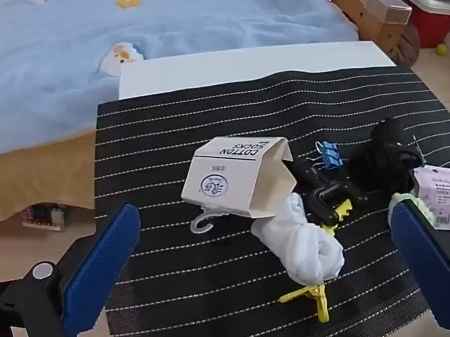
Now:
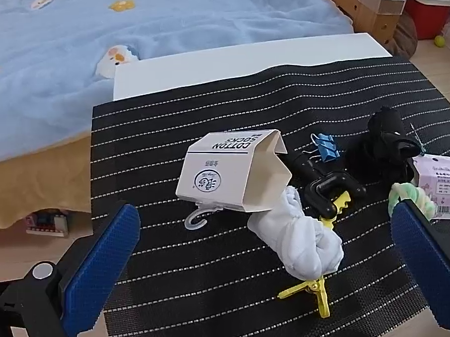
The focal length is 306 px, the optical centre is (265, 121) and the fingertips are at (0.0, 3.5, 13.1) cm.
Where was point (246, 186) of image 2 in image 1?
[253, 193]
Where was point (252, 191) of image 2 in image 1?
[258, 197]
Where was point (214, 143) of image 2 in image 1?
[222, 148]
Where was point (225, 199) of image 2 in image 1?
[232, 204]
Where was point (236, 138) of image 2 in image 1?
[244, 144]
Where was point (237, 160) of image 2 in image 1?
[245, 166]
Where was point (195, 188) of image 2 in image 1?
[202, 192]
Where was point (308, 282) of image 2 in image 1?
[309, 287]
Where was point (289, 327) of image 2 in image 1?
[288, 330]
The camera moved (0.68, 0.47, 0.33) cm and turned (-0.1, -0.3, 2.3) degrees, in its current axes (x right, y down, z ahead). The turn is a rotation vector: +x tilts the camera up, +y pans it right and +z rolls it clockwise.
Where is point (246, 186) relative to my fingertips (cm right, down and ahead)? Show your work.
Same point in image 1: (253, 193)
Lens distortion: small
Corrected for the turn = (253, 193) rotated by (0.1, 0.3, -2.3) degrees = (257, 193)
Parallax in x = 257 - 246 = 11 px
Pixels from centre = 257 - 265 = -8 px
Depth = (focal length × move right - pixels from centre × move ahead) / parallax = (306 × 0.68 - (-8) × 0.33) / 11 = (208.08 - (-2.64)) / 11 = 210.72 / 11 = 19.2 cm
Right of the camera = (x - centre x) × depth / focal length = (246 - 265) × 19.2 / 306 = -1.2 cm
Down from the camera = (y - centre y) × depth / focal length = (186 - 121) × 19.2 / 306 = 4.1 cm
Offset = (right, down, depth) - fingertips = (-1.2, 4.1, 19.2) - (0.0, 3.5, 13.1) = (-1.2, 0.6, 6.1) cm
Between the fingers? no
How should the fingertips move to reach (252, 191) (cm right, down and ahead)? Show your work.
Same point in image 1: (258, 197)
Lens distortion: small
Corrected for the turn = (258, 197) rotated by (0.1, 0.3, -2.3) degrees = (263, 197)
Parallax in x = 263 - 252 = 11 px
Pixels from centre = 263 - 265 = -2 px
Depth = (focal length × move right - pixels from centre × move ahead) / parallax = (306 × 0.68 - (-2) × 0.33) / 11 = (208.08 - (-0.66)) / 11 = 208.74 / 11 = 19.0 cm
Right of the camera = (x - centre x) × depth / focal length = (252 - 265) × 19.0 / 306 = -0.8 cm
Down from the camera = (y - centre y) × depth / focal length = (191 - 121) × 19.0 / 306 = 4.3 cm
Offset = (right, down, depth) - fingertips = (-0.8, 4.3, 19.0) - (0.0, 3.5, 13.1) = (-0.8, 0.8, 5.9) cm
Between the fingers? no
